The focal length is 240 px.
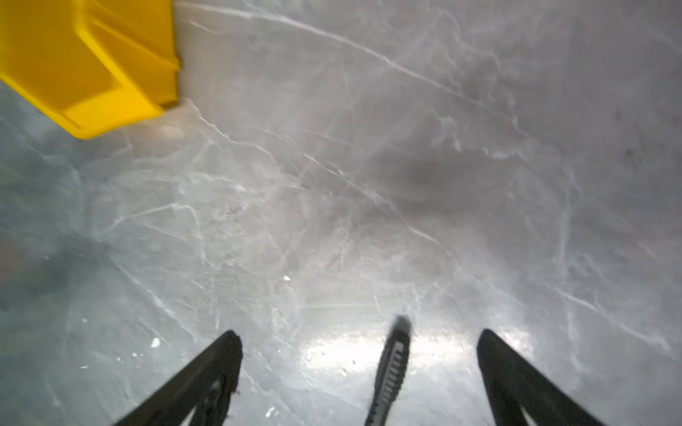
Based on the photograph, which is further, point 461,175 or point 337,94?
point 337,94

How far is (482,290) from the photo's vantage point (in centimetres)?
16.4

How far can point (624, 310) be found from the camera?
141 mm

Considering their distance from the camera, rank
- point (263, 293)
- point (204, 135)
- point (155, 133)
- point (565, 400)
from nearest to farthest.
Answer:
point (565, 400)
point (263, 293)
point (204, 135)
point (155, 133)

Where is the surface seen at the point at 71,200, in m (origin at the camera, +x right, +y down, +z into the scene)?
(-0.374, -0.007, 0.315)

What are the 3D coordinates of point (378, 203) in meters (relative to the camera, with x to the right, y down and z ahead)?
(0.019, -0.002, 0.187)

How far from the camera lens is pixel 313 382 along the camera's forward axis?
0.661ft

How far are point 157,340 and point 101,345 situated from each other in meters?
0.097

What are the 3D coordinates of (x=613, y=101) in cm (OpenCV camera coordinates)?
(15.7, -5.9, 14.4)

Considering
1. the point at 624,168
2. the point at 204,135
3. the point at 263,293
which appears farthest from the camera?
the point at 204,135

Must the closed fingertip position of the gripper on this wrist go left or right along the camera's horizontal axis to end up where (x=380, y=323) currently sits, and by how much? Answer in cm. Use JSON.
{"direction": "right", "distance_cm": 2.1}

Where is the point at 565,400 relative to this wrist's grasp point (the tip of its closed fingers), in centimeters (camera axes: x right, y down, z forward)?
(6.0, 0.1, -2.8)

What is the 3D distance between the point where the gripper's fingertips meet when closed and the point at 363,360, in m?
0.115

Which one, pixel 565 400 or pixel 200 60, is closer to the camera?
pixel 565 400

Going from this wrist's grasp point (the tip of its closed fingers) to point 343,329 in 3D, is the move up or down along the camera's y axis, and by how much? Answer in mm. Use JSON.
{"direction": "down", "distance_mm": 44}

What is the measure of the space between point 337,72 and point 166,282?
10.60 inches

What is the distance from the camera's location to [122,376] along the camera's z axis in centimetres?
27.6

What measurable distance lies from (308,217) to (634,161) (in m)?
0.217

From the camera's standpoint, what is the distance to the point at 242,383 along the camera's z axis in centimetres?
22.3

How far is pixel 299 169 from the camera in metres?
0.209

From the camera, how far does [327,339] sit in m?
0.199

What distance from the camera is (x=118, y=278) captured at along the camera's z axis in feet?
0.927

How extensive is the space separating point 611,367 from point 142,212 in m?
0.423

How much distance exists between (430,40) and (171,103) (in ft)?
0.882

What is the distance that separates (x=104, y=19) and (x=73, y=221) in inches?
10.37

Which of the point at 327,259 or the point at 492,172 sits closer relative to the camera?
the point at 492,172

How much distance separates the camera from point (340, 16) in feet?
0.658
